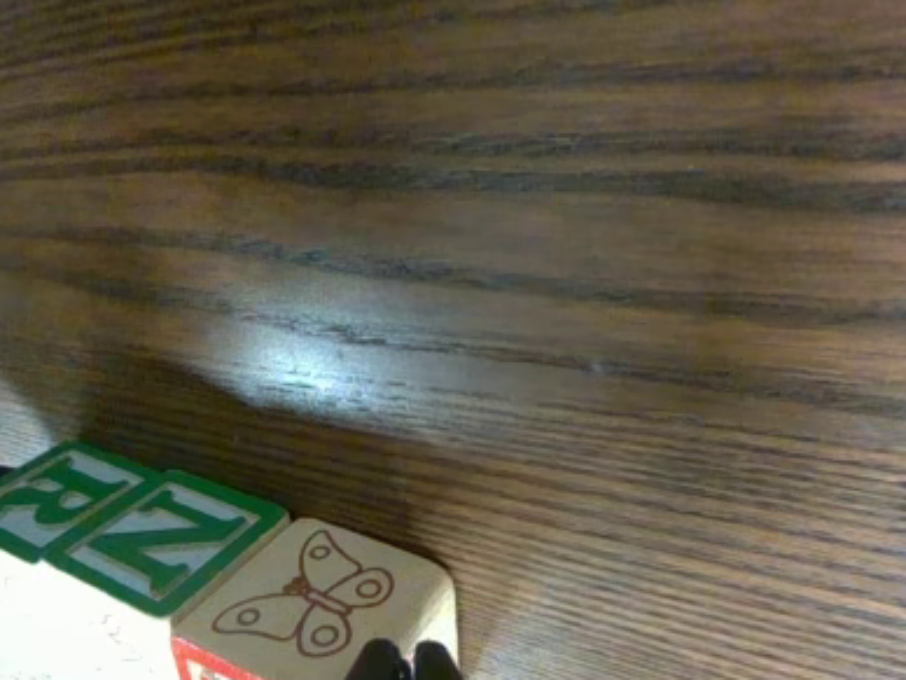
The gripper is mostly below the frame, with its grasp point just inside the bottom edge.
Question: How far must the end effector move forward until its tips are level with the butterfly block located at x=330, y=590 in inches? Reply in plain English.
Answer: Roughly 0.7 inches ahead of the tips.

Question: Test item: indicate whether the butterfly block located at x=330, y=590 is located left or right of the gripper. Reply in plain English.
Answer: I'd say left.

